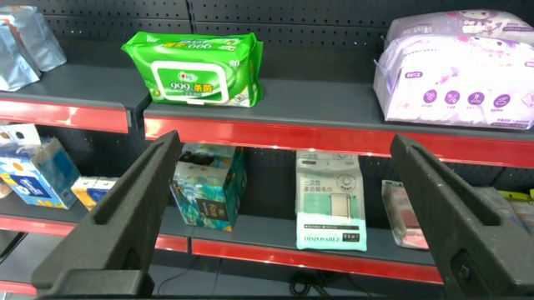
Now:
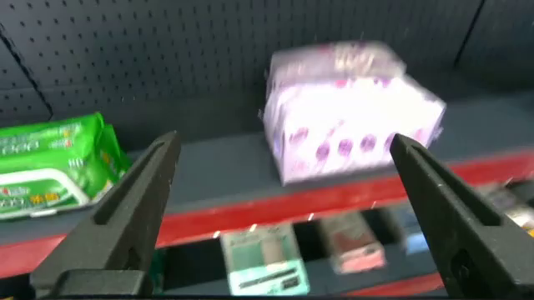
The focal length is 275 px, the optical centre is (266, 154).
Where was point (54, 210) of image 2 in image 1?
[203, 102]
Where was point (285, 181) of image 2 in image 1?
[388, 117]
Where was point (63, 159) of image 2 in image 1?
[227, 59]
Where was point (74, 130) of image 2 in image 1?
[234, 41]
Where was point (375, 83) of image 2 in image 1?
[499, 45]
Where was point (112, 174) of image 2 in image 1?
[250, 82]
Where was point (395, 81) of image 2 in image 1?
[521, 46]
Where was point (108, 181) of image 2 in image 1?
[246, 87]
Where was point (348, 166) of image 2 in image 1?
[450, 117]
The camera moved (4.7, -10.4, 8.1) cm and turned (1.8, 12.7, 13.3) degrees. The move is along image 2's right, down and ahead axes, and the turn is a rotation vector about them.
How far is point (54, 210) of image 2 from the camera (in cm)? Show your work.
Match in image 1: (203, 102)
Lens distortion: small
With the camera's turn undone = (203, 102) rotated by (-1.8, -12.7, -13.3) degrees = (125, 131)
Disparity in y = 131 - 210 = -79 px
Pixels from centre = 131 - 154 = -23 px
Depth = (focal length * move down - pixels from centre * move ahead) / disparity = (275 * (-10.4) - (-23) * 8.1) / (-79) = (-2860 - (-186.3)) / (-79) = -2673.7 / (-79) = 33.8 cm
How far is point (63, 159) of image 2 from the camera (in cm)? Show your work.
Match in image 1: (227, 59)
Lens distortion: small
With the camera's turn undone = (227, 59) rotated by (-1.8, -12.7, -13.3) degrees = (141, 82)
Disparity in x = 141 - 63 = 78 px
Pixels from centre = 141 - 266 = -125 px
Depth = (focal length * move right - pixels from centre * move ahead) / disparity = (275 * 4.7 - (-125) * 8.1) / 78 = (1292.5 - (-1012.5)) / 78 = 2305 / 78 = 29.6 cm
